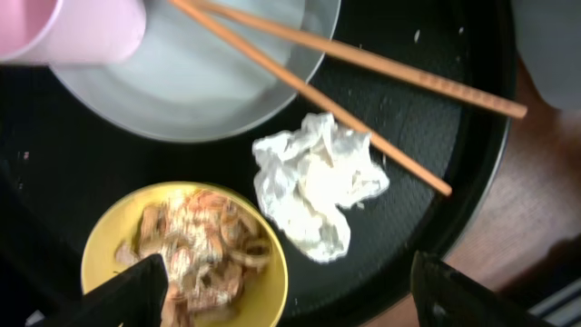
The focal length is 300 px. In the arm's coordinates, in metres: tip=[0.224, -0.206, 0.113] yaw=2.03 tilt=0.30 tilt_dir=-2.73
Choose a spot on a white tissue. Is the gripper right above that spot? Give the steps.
White tissue: pixel (320, 173)
Spot straight below the gripper: (287, 201)
Error right in the picture ≈ 0.020 m
Error up in the picture ≈ 0.015 m
Picture right, in the arm's axes = (cos(yaw), sin(yaw)) = (cos(2.03), sin(2.03)) = (-0.443, 0.896)
Picture up, in the arm's axes = (-sin(yaw), cos(yaw)) = (-0.896, -0.443)
Move = error right × picture right + error up × picture up = 0.020 × (-0.443, 0.896) + 0.015 × (-0.896, -0.443) = (-0.022, 0.011) m
Goal = tip + move = (0.224, -0.206) + (-0.022, 0.011) = (0.202, -0.195) m
Length of the move = √((-0.022)² + 0.011²) = 0.025 m
Lined up (within 0.02 m)? 0.025 ≥ 0.02, so no
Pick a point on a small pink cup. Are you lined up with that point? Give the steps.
Small pink cup: pixel (55, 31)
Spot straight below the gripper: (287, 201)
Error right in the picture ≈ -0.092 m
Error up in the picture ≈ 0.081 m
Picture right, in the arm's axes = (cos(yaw), sin(yaw)) = (cos(2.03), sin(2.03)) = (-0.443, 0.896)
Picture up, in the arm's axes = (-sin(yaw), cos(yaw)) = (-0.896, -0.443)
Move = error right × picture right + error up × picture up = -0.092 × (-0.443, 0.896) + 0.081 × (-0.896, -0.443) = (-0.032, -0.118) m
Goal = tip + move = (0.224, -0.206) + (-0.032, -0.118) = (0.192, -0.324) m
Length of the move = √((-0.032)² + (-0.118)²) = 0.122 m
Lined up (within 0.02 m)? 0.122 ≥ 0.02, so no
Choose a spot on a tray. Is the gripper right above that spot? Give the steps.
Tray: pixel (75, 163)
Spot straight below the gripper: (287, 201)
Error right in the picture ≈ -0.151 m
Error up in the picture ≈ 0.015 m
Picture right, in the arm's axes = (cos(yaw), sin(yaw)) = (cos(2.03), sin(2.03)) = (-0.443, 0.896)
Picture up, in the arm's axes = (-sin(yaw), cos(yaw)) = (-0.896, -0.443)
Move = error right × picture right + error up × picture up = -0.151 × (-0.443, 0.896) + 0.015 × (-0.896, -0.443) = (0.053, -0.142) m
Goal = tip + move = (0.224, -0.206) + (0.053, -0.142) = (0.277, -0.348) m
Length of the move = √(0.053² + (-0.142)²) = 0.152 m
Lined up (within 0.02 m)? 0.152 ≥ 0.02, so no
